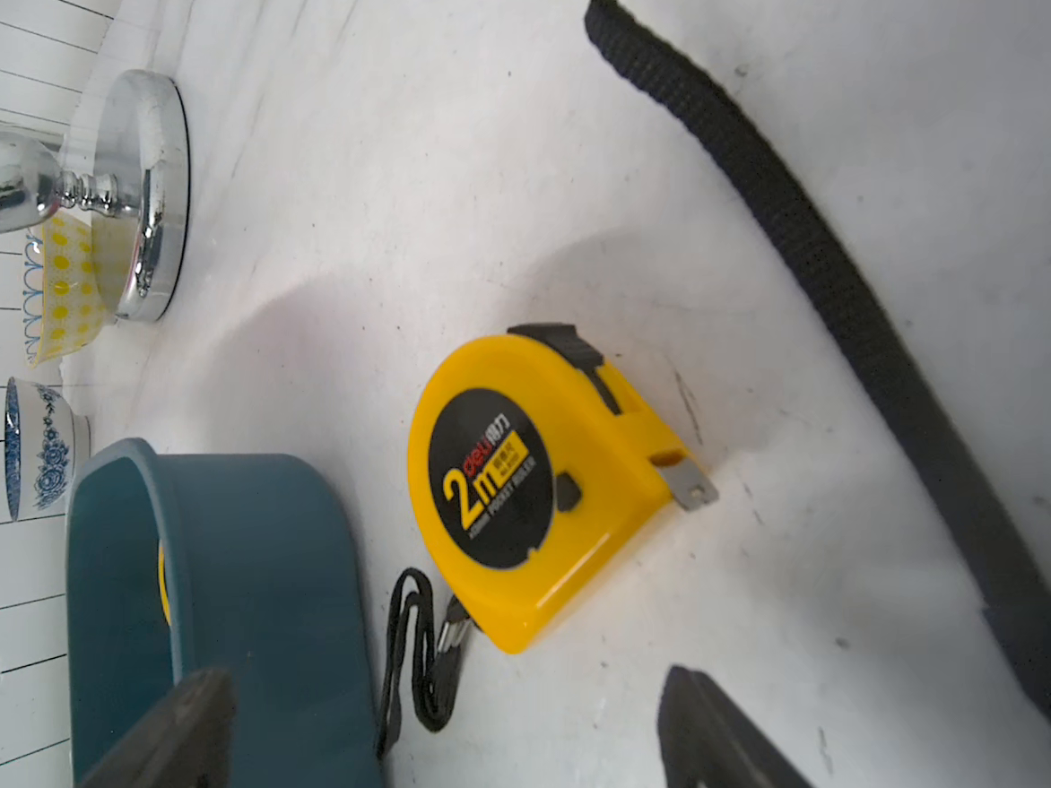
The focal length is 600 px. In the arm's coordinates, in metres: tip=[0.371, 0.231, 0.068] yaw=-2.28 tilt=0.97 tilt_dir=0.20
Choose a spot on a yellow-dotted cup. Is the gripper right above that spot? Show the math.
Yellow-dotted cup: at (64, 290)
Going straight down, the gripper lands at: (636, 626)
Offset right in the picture ≈ -0.416 m
Offset up in the picture ≈ 0.119 m
Picture right, in the arm's axes = (cos(yaw), sin(yaw)) = (cos(-2.28), sin(-2.28)) = (-0.651, -0.759)
Picture up, in the arm's axes = (-sin(yaw), cos(yaw)) = (0.759, -0.651)
Move = offset right × picture right + offset up × picture up = -0.416 × (-0.651, -0.759) + 0.119 × (0.759, -0.651) = (0.361, 0.238) m
Target = tip + move = (0.371, 0.231) + (0.361, 0.238) = (0.732, 0.469) m
Distance to move = √(0.361² + 0.238²) = 0.432 m
Lined up (within 0.02 m)? 0.432 ≥ 0.02, so no
